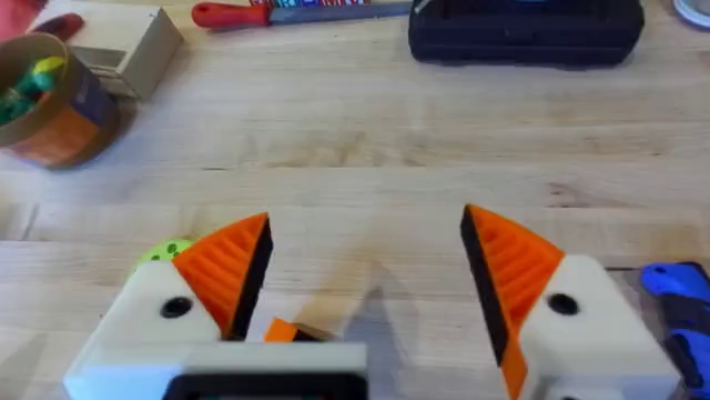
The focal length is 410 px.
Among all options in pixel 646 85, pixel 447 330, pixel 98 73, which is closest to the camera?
pixel 447 330

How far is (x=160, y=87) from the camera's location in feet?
1.751

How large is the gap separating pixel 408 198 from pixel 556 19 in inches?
9.17

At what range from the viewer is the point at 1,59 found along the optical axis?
47.0cm

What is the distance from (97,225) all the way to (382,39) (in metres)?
0.400

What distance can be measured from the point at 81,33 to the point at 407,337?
54.8cm

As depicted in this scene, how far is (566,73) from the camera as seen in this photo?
447 millimetres

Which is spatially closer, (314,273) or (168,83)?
(314,273)

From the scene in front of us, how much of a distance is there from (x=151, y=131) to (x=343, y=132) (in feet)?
0.799

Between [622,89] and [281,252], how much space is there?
1.300 feet

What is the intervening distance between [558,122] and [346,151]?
0.225 meters

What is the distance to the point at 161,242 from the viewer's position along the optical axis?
1.415 feet

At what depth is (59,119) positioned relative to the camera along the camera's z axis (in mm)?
430

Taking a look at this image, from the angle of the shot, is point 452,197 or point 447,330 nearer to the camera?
point 447,330

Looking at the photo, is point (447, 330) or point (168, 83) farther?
point (168, 83)

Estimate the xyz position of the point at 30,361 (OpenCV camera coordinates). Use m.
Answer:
(-0.323, 0.164, 0.397)

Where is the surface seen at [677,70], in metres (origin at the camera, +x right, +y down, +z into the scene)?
(0.336, -0.131, 0.429)

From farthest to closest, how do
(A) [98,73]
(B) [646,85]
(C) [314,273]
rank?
(A) [98,73]
(B) [646,85]
(C) [314,273]

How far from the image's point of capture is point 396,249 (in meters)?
0.391

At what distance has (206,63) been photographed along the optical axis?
0.539 meters

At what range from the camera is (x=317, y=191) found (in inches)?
16.95

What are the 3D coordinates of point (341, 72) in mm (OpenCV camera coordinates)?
(-23, -148, 497)

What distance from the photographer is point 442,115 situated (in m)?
0.449
